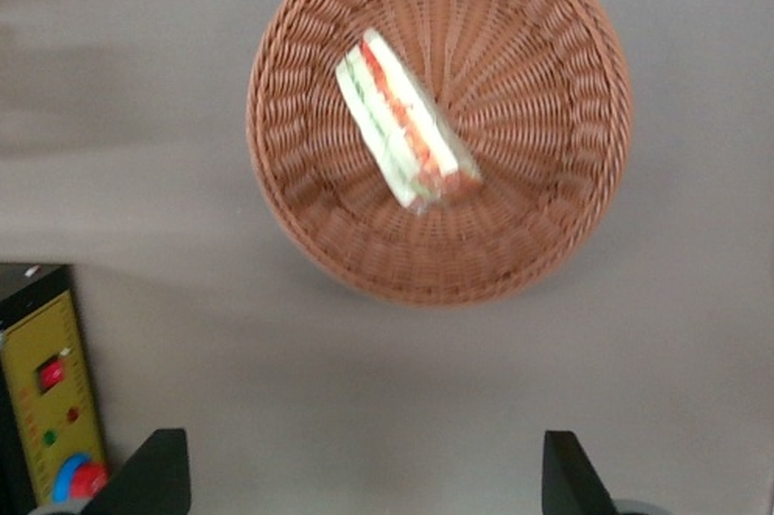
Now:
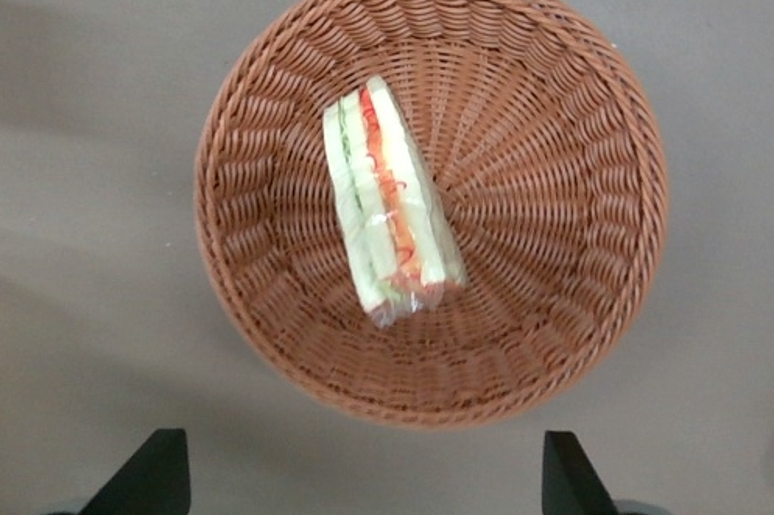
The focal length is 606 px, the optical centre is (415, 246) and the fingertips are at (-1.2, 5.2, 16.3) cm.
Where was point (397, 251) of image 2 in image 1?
[417, 156]
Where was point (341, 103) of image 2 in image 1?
[347, 58]
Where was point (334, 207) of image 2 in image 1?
[362, 142]
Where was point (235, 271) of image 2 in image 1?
[298, 214]
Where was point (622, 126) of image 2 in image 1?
[575, 17]
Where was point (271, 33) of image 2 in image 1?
[280, 15]
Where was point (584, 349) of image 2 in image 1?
[589, 207]
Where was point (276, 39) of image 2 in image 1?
[284, 20]
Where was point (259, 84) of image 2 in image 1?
[280, 60]
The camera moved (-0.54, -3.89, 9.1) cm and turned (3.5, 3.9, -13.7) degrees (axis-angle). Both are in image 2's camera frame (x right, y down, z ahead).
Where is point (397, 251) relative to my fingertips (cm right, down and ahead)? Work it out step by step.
Same point in image 1: (417, 156)
Lens distortion: small
With the camera's turn undone = (417, 156) rotated by (-3.5, -3.9, 13.7) degrees = (393, 191)
Parallax in y = 191 - 251 = -60 px
Pixels from centre = 191 - 246 = -55 px
Depth = (focal length * move down - pixels from centre * move ahead) / parallax = (606 * (-3.89) - (-55) * 9.1) / (-60) = (-2357.34 - (-500.5)) / (-60) = -1856.84 / (-60) = 30.9 cm
Right of the camera = (x - centre x) * depth / focal length = (397 - 415) * 30.9 / 606 = -0.9 cm
Down from the camera = (y - centre y) * depth / focal length = (251 - 246) * 30.9 / 606 = 0.3 cm
From the fingertips = (right, down, depth) - fingertips = (-0.9, 0.3, 30.9) - (-1.2, 5.2, 16.3) = (0.3, -4.9, 14.6) cm
Would the fingertips close on that exact spot? no
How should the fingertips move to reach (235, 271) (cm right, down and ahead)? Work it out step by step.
Same point in image 1: (298, 214)
Lens distortion: small
With the camera's turn undone = (298, 214) rotated by (-3.5, -3.9, 13.7) degrees = (262, 218)
Parallax in y = 218 - 271 = -53 px
Pixels from centre = 218 - 246 = -28 px
Depth = (focal length * move down - pixels from centre * move ahead) / parallax = (606 * (-3.89) - (-28) * 9.1) / (-53) = (-2357.34 - (-254.8)) / (-53) = -2102.54 / (-53) = 39.7 cm
Right of the camera = (x - centre x) * depth / focal length = (235 - 415) * 39.7 / 606 = -11.8 cm
Down from the camera = (y - centre y) * depth / focal length = (271 - 246) * 39.7 / 606 = 1.6 cm
From the fingertips = (right, down, depth) - fingertips = (-11.8, 1.6, 39.7) - (-1.2, 5.2, 16.3) = (-10.6, -3.6, 23.4) cm
Would the fingertips close on that exact spot? no
